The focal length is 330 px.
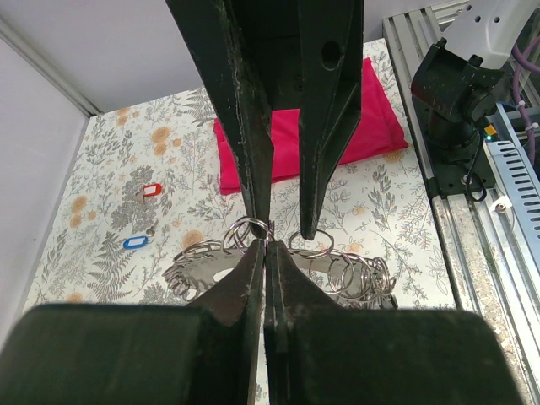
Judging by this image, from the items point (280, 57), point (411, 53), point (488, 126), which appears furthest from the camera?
point (411, 53)

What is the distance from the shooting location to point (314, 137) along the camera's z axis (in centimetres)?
13.5

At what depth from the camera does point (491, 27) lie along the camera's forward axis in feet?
1.103

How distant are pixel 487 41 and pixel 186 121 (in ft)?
1.764

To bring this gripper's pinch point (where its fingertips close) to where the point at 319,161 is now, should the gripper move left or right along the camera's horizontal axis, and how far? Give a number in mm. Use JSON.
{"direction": "right", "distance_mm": 24}

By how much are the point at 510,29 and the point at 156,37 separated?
0.627 meters

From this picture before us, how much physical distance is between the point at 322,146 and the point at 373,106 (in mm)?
448

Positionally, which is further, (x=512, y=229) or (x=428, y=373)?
(x=512, y=229)

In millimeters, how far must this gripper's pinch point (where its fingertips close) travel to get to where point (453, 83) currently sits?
342

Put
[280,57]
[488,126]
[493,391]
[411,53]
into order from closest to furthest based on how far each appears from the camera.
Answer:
[493,391], [280,57], [488,126], [411,53]

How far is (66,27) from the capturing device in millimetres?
665

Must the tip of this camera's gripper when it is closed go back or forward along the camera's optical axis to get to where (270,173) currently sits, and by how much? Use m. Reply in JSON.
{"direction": "forward", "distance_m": 0.018}

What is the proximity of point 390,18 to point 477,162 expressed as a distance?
1.247ft

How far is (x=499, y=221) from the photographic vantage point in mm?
415

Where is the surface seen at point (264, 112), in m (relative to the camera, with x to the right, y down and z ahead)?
(-0.004, -0.046, 0.160)

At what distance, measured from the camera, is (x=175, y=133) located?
2.250 feet

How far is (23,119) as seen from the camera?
681 millimetres

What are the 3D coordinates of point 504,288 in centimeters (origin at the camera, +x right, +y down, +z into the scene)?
(27.2, 9.6, 37.9)

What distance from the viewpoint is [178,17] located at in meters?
0.121

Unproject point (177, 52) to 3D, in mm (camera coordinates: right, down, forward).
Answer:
(-207, -339, 717)

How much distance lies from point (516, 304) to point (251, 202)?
379 millimetres

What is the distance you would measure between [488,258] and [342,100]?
358mm

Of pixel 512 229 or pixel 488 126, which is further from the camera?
pixel 488 126

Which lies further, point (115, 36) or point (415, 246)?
point (115, 36)

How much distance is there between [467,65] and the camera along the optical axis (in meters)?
0.354

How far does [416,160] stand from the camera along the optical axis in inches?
19.30

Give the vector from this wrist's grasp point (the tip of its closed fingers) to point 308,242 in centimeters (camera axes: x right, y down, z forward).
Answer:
(5.7, 3.4, 33.2)
